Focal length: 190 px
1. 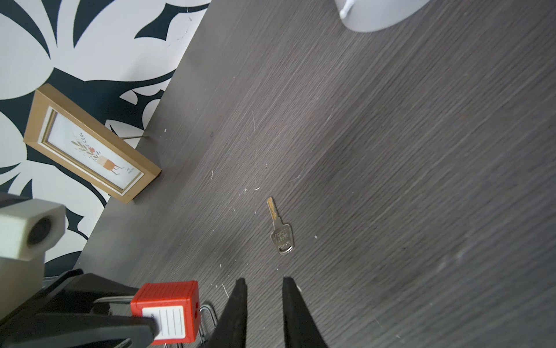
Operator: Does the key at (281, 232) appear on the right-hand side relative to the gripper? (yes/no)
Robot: yes
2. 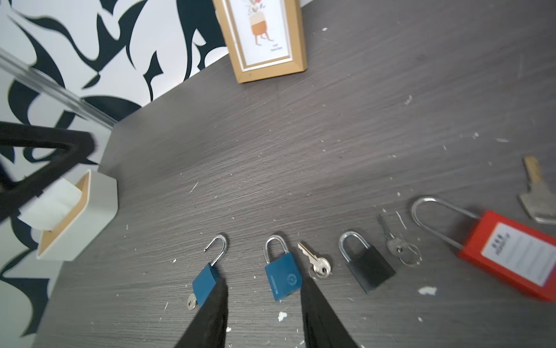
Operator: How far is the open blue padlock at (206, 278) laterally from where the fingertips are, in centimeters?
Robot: 7.6 cm left, approximately.
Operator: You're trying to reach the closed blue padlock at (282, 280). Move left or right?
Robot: Right for the closed blue padlock at (282, 280).
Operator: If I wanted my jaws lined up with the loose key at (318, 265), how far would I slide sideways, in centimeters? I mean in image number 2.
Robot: Estimate: 5.8 cm right.
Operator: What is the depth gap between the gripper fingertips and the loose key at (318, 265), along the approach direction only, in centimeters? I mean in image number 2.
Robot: 8.2 cm ahead.
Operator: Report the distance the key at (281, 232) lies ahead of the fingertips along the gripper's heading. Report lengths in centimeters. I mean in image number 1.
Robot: Approximately 7.9 cm.
